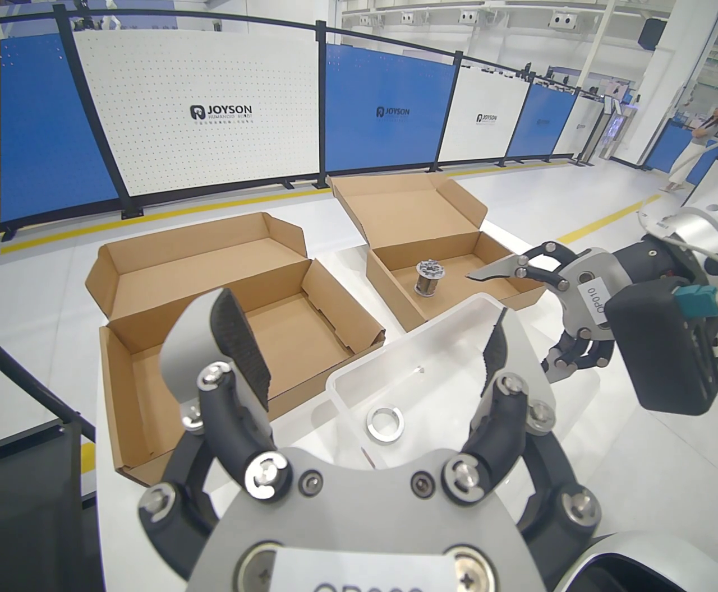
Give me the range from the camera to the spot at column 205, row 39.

1401 mm

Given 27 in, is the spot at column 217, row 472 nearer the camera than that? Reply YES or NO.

YES

